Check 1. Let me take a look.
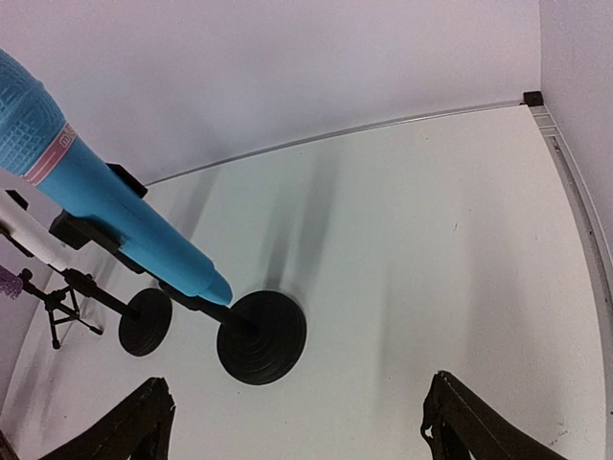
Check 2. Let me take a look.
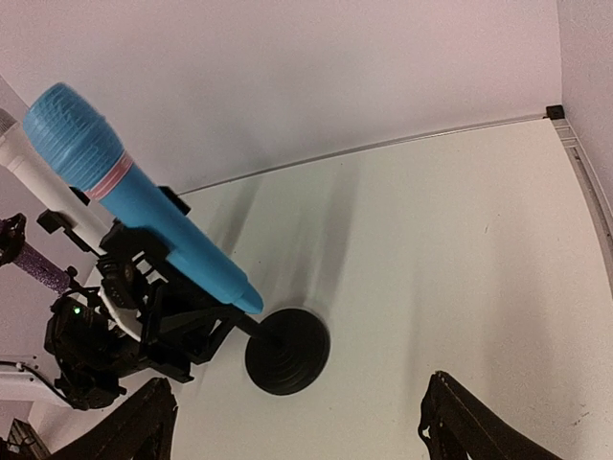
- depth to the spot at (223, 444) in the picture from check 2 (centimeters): 33.8
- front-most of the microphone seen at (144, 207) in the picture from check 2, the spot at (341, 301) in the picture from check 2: microphone seen at (144, 207) in the picture from check 2
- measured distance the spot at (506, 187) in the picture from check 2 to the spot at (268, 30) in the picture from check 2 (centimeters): 41.1
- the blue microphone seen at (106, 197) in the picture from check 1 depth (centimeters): 15.0
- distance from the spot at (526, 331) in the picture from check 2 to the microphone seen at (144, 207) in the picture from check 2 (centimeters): 34.6
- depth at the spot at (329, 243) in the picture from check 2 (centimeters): 46.2
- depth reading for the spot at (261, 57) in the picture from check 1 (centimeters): 44.5
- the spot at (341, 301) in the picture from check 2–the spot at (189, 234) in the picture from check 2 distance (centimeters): 23.2
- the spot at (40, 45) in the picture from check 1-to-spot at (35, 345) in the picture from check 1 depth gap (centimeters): 15.6
